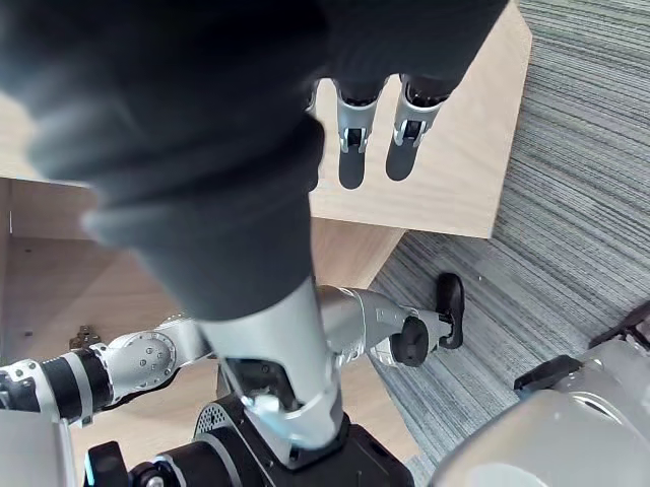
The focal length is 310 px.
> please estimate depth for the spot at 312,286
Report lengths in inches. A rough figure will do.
5
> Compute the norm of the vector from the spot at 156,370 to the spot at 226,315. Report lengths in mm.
299
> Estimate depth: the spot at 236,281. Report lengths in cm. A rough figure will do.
9
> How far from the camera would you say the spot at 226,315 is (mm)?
100
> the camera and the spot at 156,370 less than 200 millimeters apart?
Nope
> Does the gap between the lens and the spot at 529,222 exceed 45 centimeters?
Yep
